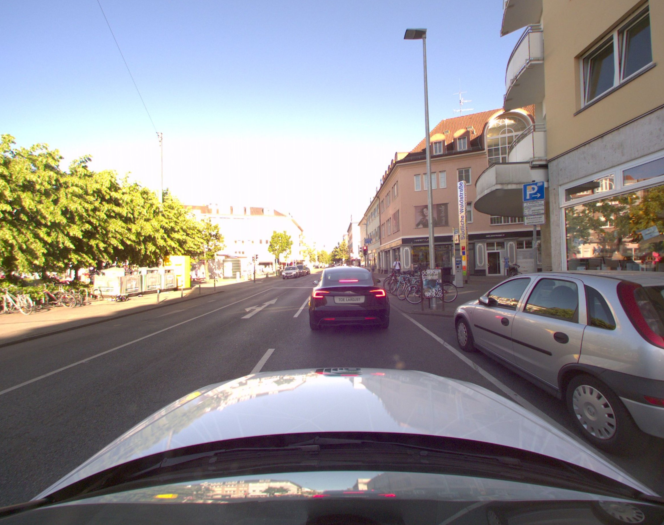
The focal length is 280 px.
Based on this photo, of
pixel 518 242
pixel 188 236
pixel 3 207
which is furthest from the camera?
pixel 518 242

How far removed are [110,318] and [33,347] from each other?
354cm

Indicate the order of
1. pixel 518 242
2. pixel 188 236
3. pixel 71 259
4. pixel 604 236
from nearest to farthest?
pixel 604 236 < pixel 71 259 < pixel 188 236 < pixel 518 242

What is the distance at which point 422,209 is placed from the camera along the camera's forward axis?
26618 millimetres

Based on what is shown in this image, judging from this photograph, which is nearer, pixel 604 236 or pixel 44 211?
pixel 604 236

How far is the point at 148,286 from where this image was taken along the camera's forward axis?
1621cm

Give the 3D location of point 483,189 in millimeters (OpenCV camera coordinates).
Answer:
(5332, -2529, 9774)

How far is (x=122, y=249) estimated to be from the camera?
18.2m

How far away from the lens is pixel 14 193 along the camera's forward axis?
35.0 ft

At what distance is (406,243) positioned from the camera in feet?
88.6

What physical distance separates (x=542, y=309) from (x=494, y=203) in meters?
9.50

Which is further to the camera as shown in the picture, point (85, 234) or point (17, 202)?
point (85, 234)

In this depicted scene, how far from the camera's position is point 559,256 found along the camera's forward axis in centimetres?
819

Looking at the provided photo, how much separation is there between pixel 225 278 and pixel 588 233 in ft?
119

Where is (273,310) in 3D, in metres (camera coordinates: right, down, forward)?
(-1.99, 1.62, 9.50)

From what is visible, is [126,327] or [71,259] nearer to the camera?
[126,327]

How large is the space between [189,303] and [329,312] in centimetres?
1001

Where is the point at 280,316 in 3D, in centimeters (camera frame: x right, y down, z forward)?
(-153, 159, 836)

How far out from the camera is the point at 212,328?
22.6 ft

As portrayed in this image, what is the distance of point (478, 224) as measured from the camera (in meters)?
24.8

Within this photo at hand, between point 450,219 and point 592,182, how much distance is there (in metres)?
17.7

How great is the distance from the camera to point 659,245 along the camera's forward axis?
581 cm

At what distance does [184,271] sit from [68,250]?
23.1 feet
